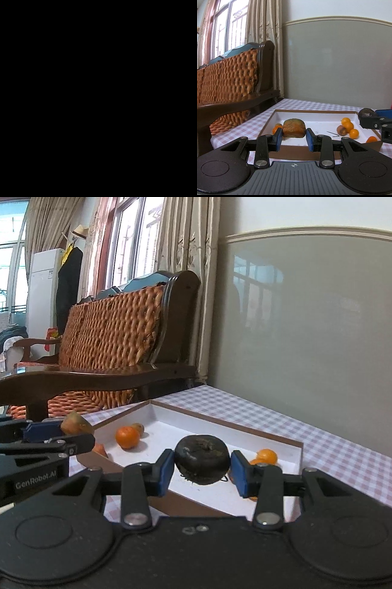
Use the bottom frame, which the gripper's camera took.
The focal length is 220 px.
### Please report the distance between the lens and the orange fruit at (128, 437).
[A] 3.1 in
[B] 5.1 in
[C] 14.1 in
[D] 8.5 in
[C]

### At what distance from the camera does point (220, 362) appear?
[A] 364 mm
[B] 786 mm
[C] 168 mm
[B]

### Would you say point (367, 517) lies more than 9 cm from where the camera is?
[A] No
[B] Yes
[A]

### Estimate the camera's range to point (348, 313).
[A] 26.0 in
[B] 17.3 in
[B]

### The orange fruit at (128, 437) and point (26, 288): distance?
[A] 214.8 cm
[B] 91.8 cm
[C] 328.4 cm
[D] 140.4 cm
[C]

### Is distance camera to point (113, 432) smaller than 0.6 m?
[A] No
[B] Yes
[B]

